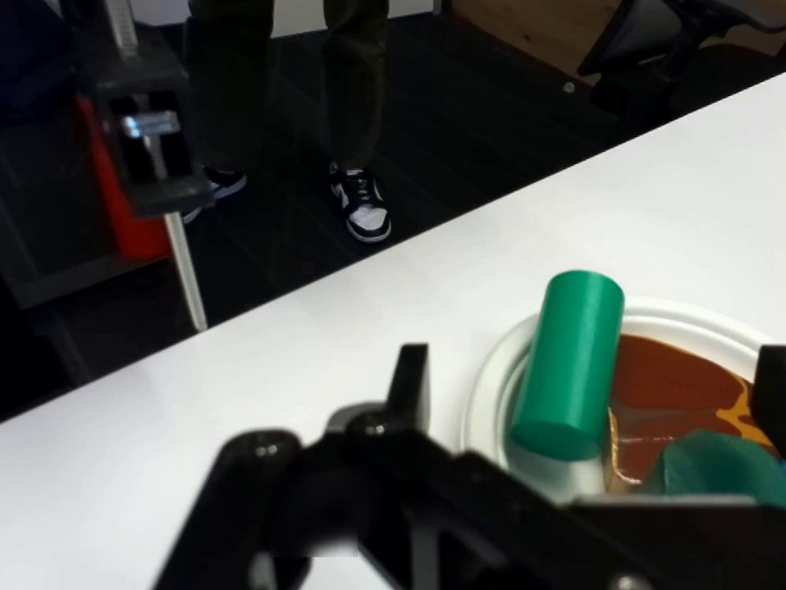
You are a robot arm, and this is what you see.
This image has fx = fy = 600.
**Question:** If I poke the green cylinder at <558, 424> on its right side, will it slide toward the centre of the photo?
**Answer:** Yes

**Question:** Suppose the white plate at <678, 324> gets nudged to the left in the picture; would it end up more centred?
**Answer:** Yes

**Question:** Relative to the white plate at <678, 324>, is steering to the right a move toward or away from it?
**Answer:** Toward

